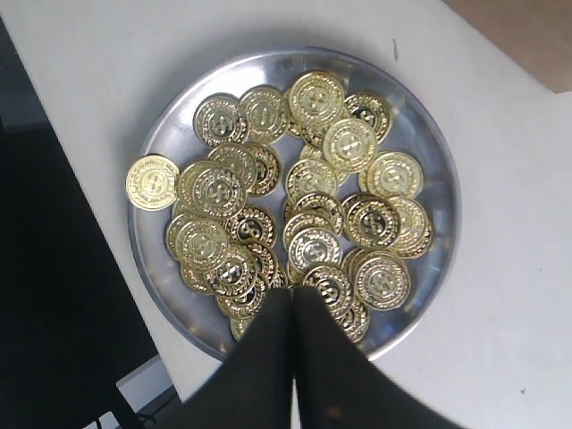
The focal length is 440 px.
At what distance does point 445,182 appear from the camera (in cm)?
27.8

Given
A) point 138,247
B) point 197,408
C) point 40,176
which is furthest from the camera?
point 40,176

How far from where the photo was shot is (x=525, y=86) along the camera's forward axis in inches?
11.15

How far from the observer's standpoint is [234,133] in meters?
0.283

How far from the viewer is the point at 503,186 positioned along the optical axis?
28.6 cm

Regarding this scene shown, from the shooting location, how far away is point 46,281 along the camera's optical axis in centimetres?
40.1

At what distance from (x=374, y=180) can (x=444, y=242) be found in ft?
0.196

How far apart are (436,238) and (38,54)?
0.278m

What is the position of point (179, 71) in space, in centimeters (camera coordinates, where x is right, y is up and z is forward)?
(-6.7, 8.0, 28.3)

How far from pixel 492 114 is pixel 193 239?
207 millimetres

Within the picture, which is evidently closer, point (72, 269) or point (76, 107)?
point (76, 107)

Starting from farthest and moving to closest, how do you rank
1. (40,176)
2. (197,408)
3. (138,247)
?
(40,176) > (138,247) > (197,408)

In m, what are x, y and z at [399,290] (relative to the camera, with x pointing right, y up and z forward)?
(0.073, -0.060, 0.282)

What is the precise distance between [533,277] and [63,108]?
32.1 cm

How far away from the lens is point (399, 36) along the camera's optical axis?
282mm

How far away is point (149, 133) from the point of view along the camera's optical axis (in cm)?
27.3

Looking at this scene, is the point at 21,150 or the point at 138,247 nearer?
the point at 138,247

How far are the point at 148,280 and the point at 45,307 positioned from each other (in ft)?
0.596

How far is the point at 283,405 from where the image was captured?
0.070 metres

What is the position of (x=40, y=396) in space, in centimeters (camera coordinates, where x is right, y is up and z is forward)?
(-21.5, -17.5, 39.1)

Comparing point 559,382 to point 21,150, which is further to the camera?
point 21,150

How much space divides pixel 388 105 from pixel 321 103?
42mm

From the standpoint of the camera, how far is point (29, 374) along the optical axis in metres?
0.381
